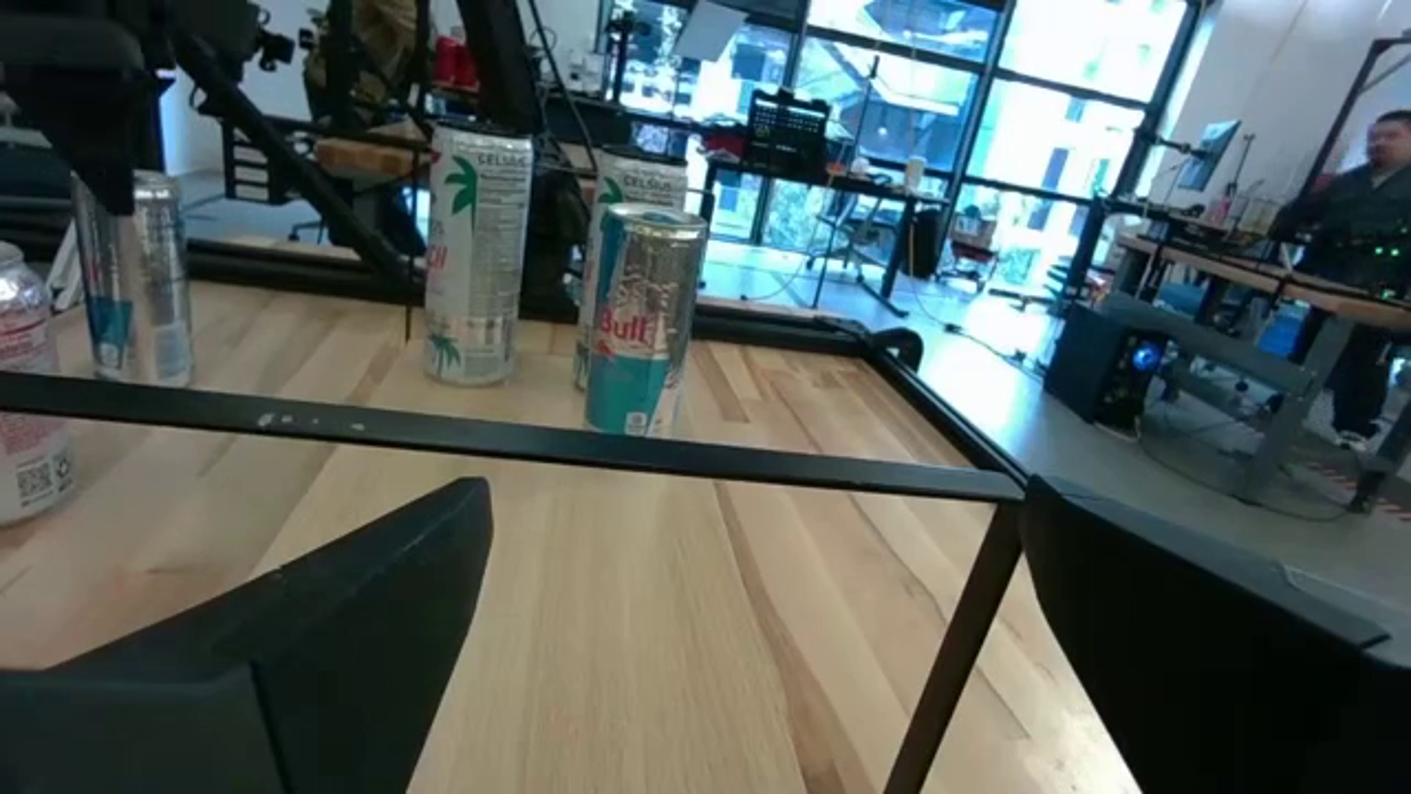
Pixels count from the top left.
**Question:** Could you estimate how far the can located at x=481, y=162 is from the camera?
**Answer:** 40.6 centimetres.

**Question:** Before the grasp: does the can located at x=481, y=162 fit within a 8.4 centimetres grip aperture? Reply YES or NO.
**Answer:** YES.

